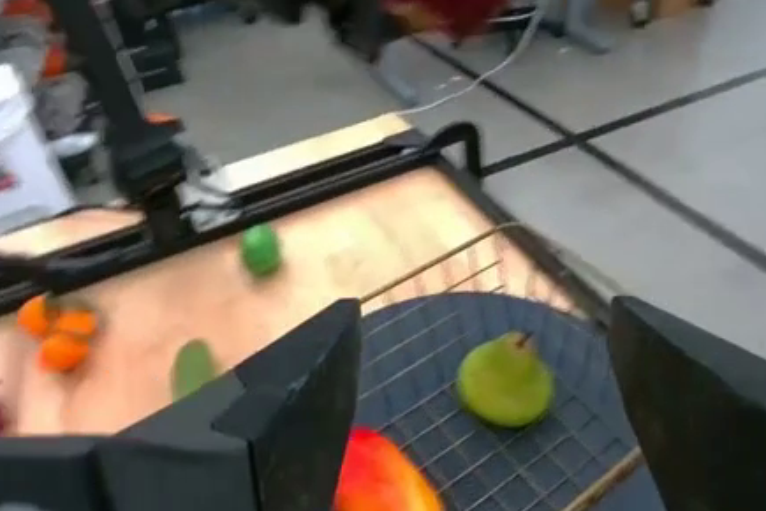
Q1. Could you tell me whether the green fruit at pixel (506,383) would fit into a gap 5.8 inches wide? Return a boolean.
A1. true

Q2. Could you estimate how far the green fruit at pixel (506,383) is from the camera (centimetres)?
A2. 45.6

